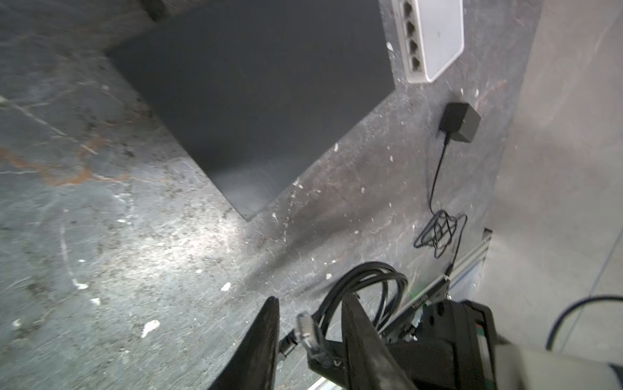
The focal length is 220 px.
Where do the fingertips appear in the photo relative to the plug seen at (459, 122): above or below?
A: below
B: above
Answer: A
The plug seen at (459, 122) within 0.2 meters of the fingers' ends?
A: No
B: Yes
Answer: A
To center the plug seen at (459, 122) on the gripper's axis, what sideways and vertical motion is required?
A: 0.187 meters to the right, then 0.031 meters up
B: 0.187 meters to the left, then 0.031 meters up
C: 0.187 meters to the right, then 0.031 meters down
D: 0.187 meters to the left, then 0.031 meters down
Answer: A
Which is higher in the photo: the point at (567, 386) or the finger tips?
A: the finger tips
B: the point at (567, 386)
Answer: A
